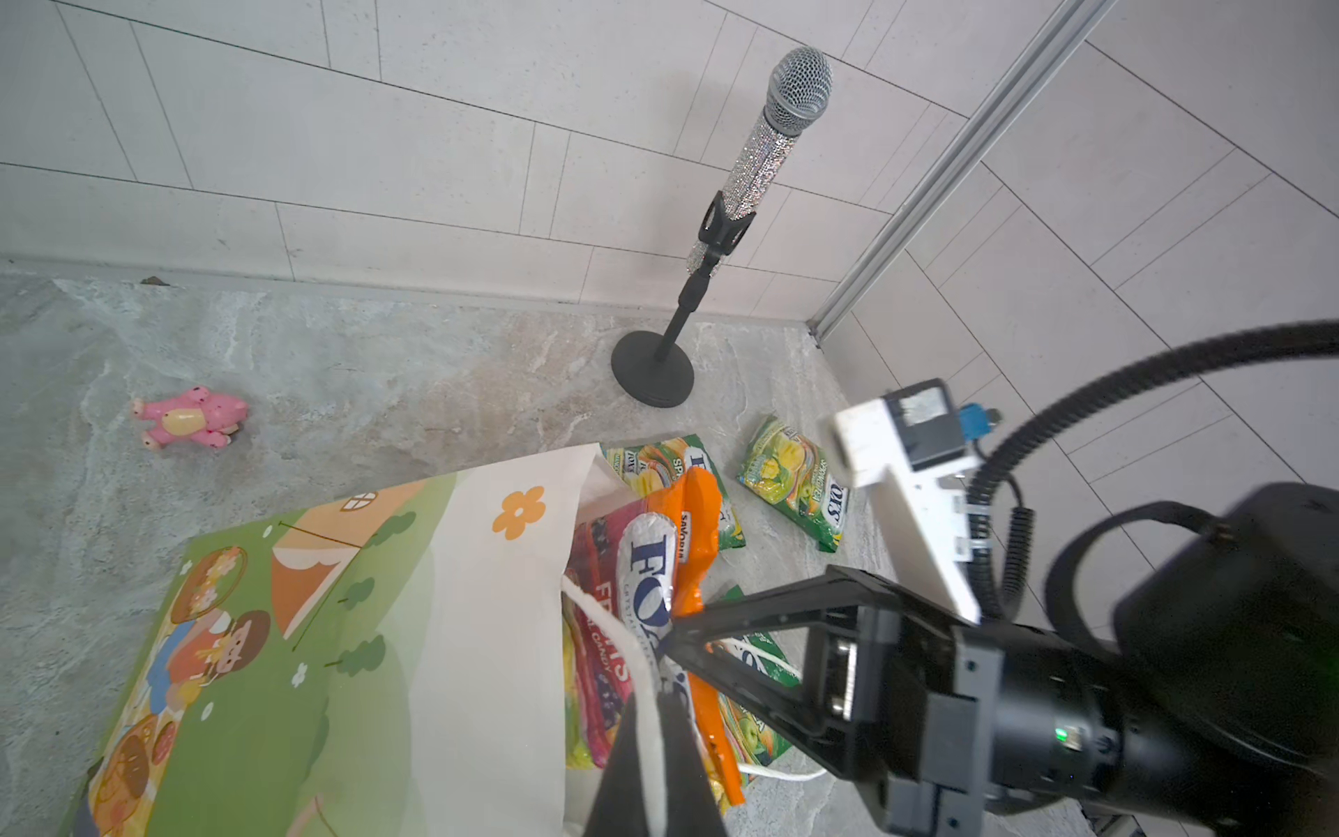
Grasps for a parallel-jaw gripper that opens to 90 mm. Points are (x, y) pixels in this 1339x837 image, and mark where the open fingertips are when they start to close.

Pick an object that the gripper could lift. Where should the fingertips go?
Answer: [[181, 454], [210, 385]]

